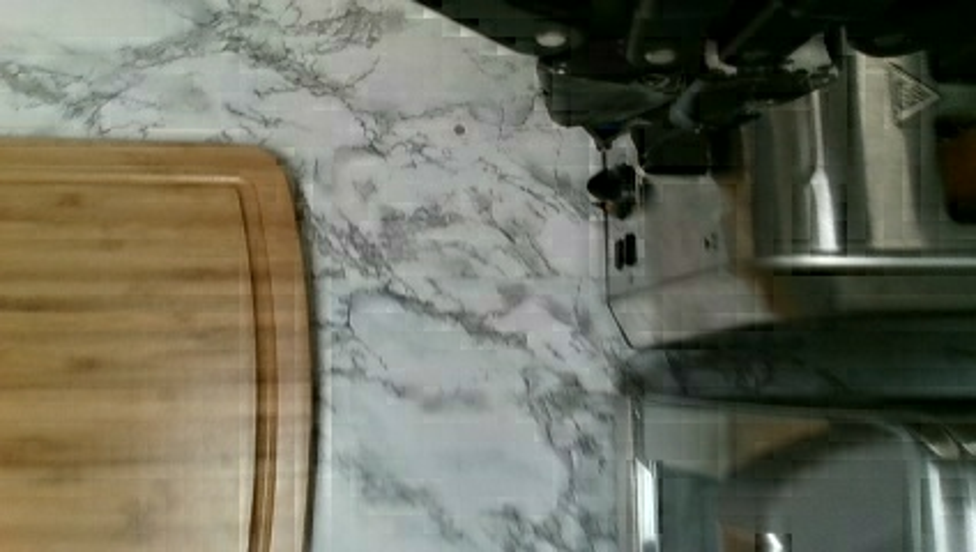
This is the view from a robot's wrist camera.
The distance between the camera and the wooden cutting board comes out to 35 centimeters.
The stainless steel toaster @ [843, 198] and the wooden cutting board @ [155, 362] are 31 centimeters apart.
